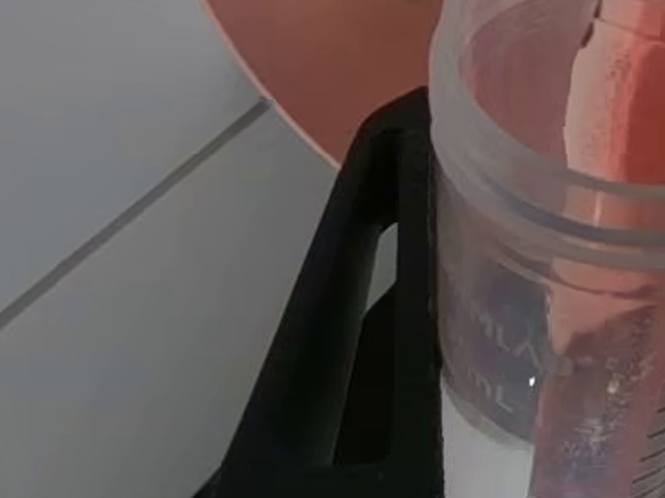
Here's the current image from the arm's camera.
depth of the point at [611, 444]
=> I'd say 0.112 m.
Identify the one closer to the camera: the point at [561, 226] or the point at [91, 41].
=> The nearer one is the point at [561, 226].
How far back from the lens is the point at [648, 305]?
=> Roughly 0.095 m.
Tell me the distance between the camera and the point at [302, 23].
=> Looks like 0.295 m.
depth of the point at [14, 226]
=> About 0.395 m from the camera.
